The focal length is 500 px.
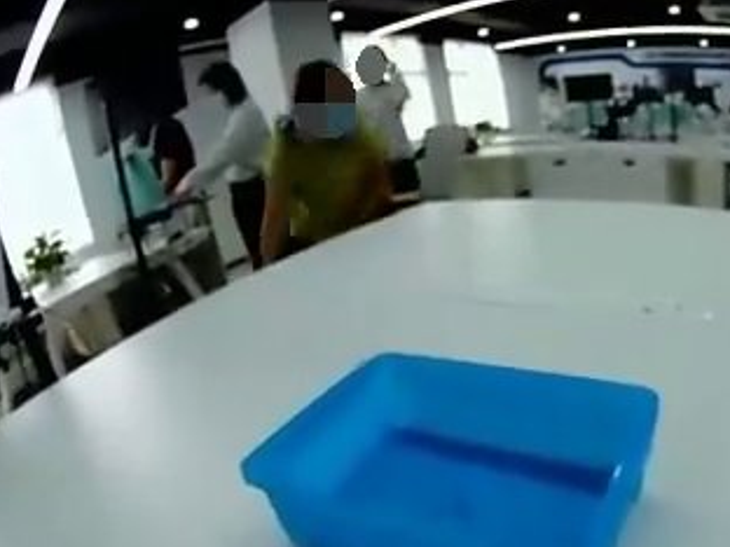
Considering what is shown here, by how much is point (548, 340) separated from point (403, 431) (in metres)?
0.161

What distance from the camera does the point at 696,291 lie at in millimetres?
416

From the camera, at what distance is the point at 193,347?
0.580m

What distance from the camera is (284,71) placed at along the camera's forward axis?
12.823ft

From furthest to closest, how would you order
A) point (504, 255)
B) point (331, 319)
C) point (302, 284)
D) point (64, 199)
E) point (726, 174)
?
point (64, 199) → point (726, 174) → point (302, 284) → point (504, 255) → point (331, 319)

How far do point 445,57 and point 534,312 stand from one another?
621.6 cm

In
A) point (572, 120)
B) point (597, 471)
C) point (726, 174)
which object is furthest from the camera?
point (572, 120)

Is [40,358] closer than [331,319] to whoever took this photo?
No

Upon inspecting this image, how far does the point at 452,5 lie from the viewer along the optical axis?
190.11 inches

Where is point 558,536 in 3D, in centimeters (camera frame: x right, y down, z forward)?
(8.6, 11.7, 18.6)

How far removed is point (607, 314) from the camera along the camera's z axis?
40.5cm

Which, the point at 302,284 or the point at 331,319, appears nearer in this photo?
the point at 331,319

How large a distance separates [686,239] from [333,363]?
20.18 inches

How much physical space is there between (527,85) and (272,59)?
3.432 m

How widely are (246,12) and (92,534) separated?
14.715 ft

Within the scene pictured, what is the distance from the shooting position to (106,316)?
8.749ft

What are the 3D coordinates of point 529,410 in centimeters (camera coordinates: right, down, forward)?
(8.5, 7.0, 23.9)

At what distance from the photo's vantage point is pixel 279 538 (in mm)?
233

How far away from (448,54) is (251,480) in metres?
6.509

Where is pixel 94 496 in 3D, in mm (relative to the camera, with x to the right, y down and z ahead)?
(-218, 154, 315)

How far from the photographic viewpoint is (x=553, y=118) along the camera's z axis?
17.370 ft

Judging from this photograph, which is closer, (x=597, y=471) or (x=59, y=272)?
(x=597, y=471)

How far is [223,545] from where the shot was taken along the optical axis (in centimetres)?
23.7
